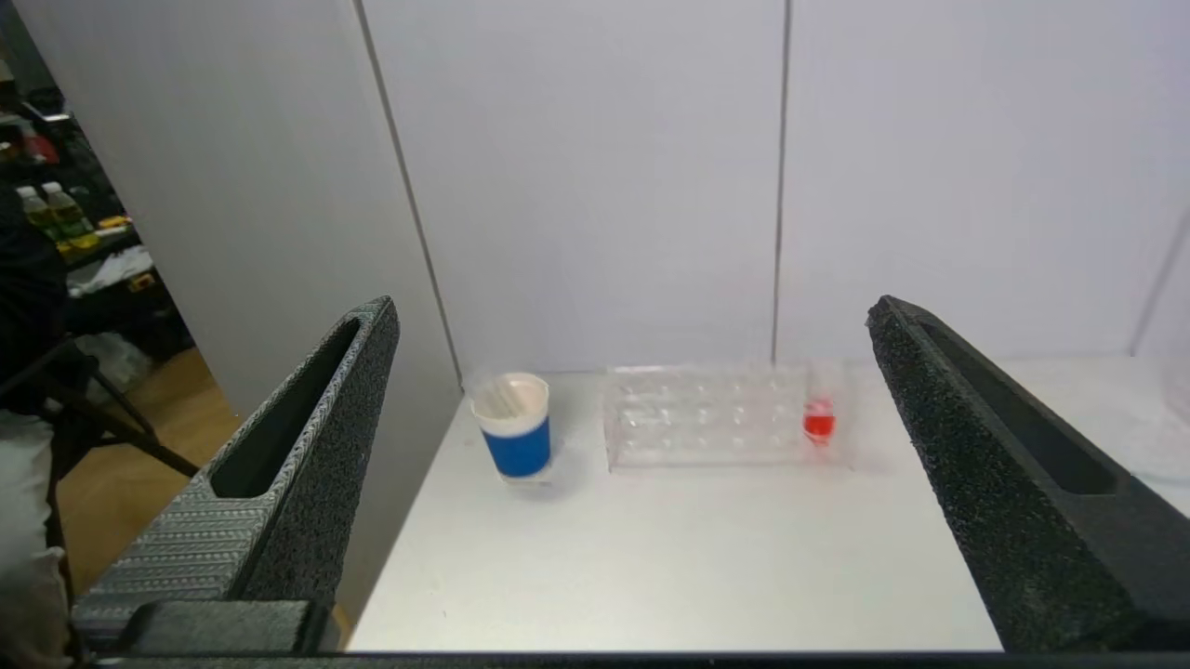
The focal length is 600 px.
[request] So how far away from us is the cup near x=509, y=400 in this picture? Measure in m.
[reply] 0.621 m
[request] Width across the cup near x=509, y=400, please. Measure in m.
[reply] 0.067 m
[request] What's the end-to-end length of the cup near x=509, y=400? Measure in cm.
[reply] 10.9 cm
